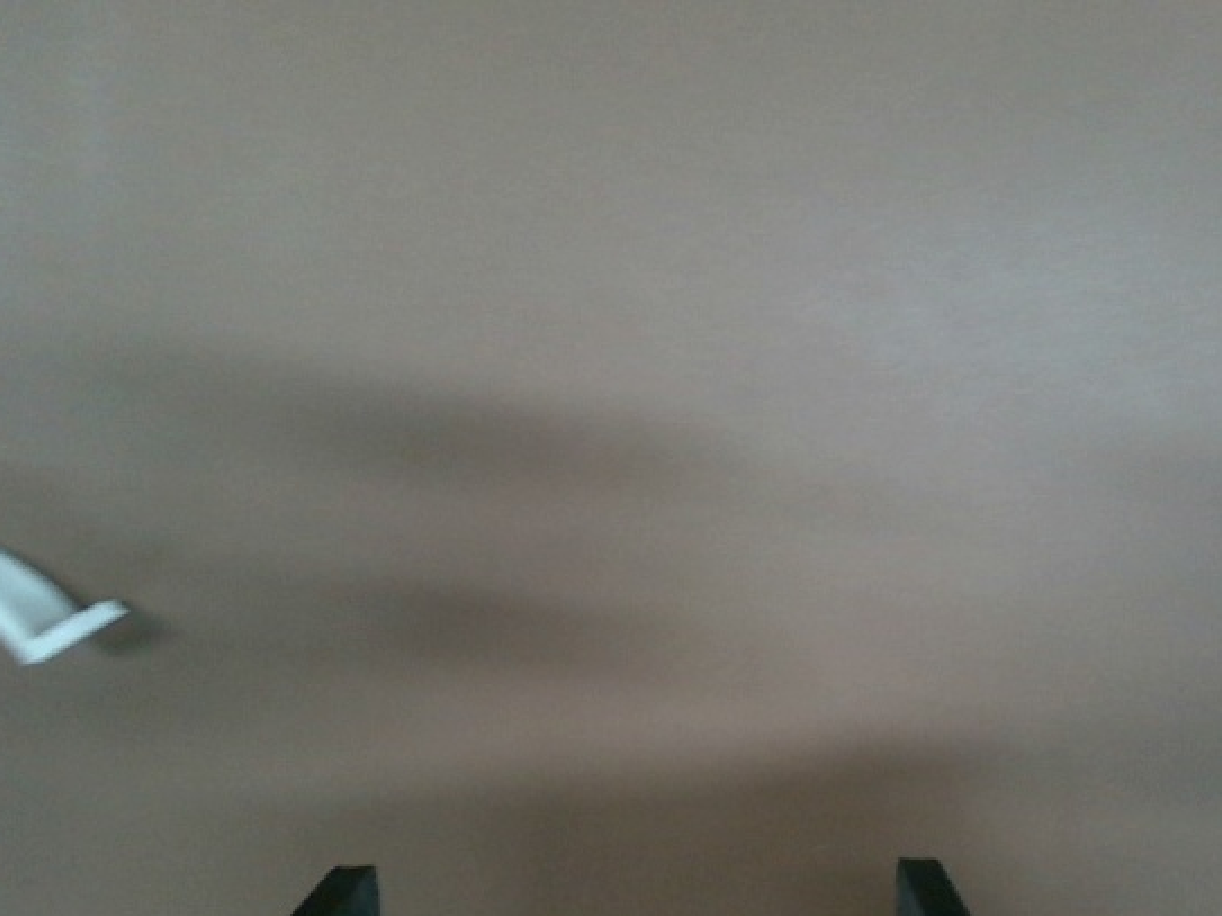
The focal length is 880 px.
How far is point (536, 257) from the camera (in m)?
0.33
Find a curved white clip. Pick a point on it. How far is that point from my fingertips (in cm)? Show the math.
Where the fingertips would meet: pixel (643, 879), depth: about 16.4 cm
Curved white clip: pixel (19, 606), depth: about 33.0 cm
Ahead = object depth - fingertip depth = 33.0 - 16.4 = 16.6 cm
Right of the fingertips: about -24.9 cm
Down from the fingertips: about -4.1 cm
Total distance = sqrt(ahead^2 + right^2 + down^2) = sqrt(16.6^2 + (-24.9)^2 + (-4.1)^2) = 30.2 cm
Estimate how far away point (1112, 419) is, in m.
0.35
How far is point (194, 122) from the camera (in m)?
0.31
